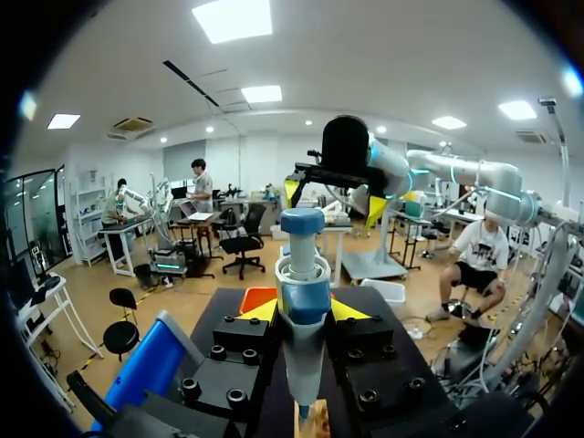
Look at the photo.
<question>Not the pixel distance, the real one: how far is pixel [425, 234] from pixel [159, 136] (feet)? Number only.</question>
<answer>20.5</answer>
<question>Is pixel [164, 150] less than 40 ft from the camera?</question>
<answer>Yes</answer>
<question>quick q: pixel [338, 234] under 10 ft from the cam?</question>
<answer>Yes</answer>
